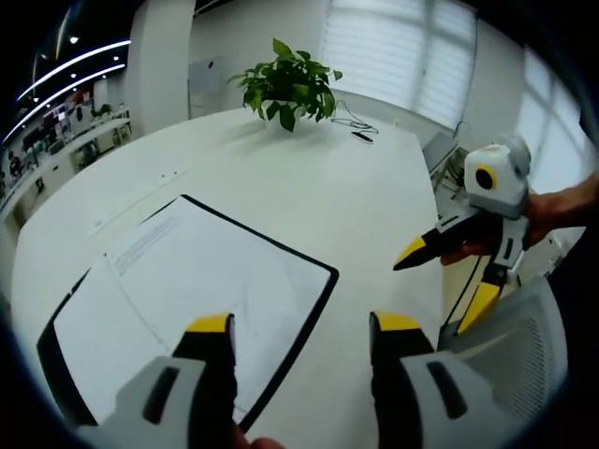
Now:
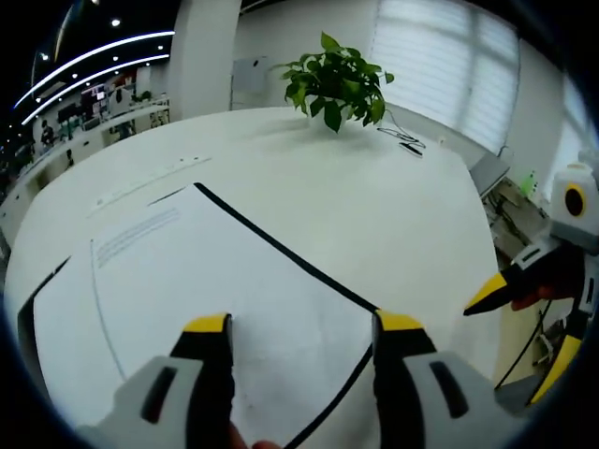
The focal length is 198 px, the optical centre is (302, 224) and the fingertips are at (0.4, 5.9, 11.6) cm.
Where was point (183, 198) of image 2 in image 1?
[176, 209]
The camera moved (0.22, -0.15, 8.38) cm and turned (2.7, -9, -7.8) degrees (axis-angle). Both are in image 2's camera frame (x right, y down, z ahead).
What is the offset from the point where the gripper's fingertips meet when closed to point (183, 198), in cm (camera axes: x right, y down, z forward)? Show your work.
Match in image 1: (176, 209)
Lens distortion: too large to triangulate
Depth ≈ 23.4 cm
Right of the camera ≈ -16.1 cm
Down from the camera ≈ -3.5 cm
Offset = (right, down, depth) - fingertips = (-16.1, -3.5, 23.4) - (0.4, 5.9, 11.6) = (-16.5, -9.4, 11.8) cm
If I closed now, would that point be between the fingertips? no
